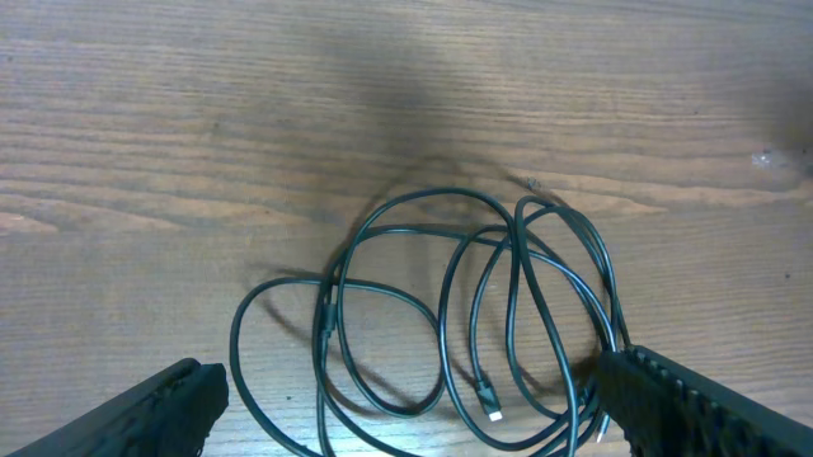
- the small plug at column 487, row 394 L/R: right
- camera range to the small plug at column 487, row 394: 280 mm
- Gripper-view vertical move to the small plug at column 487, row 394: down
